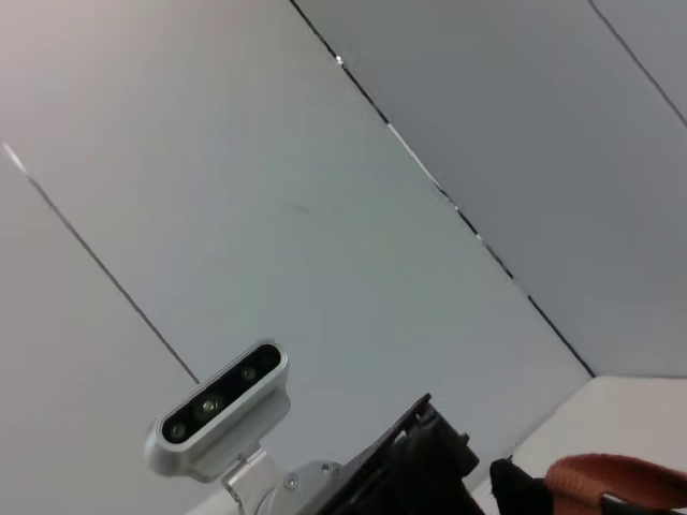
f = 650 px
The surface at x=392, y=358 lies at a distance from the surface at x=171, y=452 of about 54.6 cm.
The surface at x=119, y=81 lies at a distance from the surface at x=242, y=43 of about 17.4 cm.
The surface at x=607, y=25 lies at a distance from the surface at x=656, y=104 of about 8.4 cm.
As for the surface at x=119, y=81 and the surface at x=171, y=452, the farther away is the surface at x=119, y=81.
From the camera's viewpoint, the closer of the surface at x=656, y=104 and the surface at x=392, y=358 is the surface at x=656, y=104.
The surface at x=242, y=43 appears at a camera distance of 91.7 cm.
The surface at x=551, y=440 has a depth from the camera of 88.5 cm.
